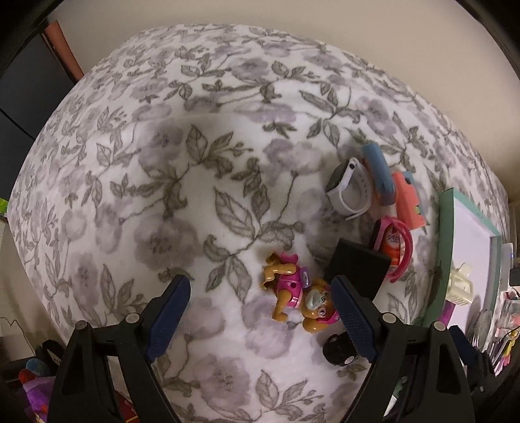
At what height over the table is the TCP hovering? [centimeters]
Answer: about 5.0 cm
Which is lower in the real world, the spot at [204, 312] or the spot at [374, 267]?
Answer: the spot at [204, 312]
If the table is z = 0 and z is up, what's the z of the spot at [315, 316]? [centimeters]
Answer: about 2.8 cm
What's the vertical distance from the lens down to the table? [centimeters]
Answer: about 18.5 cm
